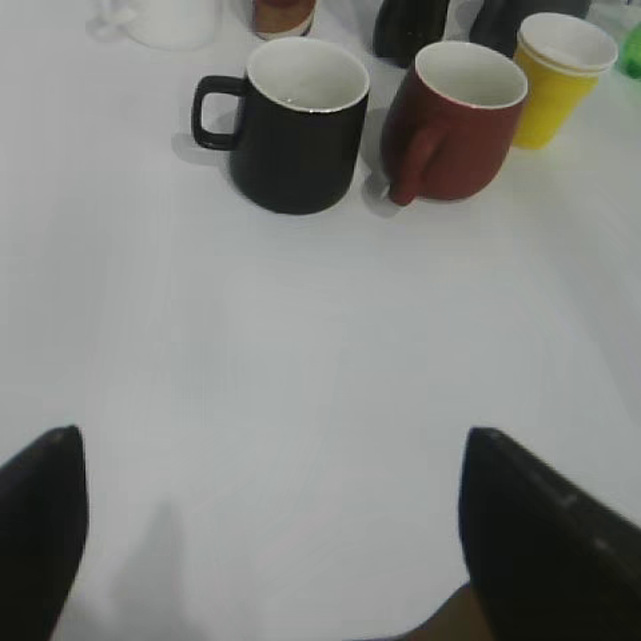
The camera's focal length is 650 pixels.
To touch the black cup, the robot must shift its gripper 19 mm to the right, 30 mm up and 306 mm forward.
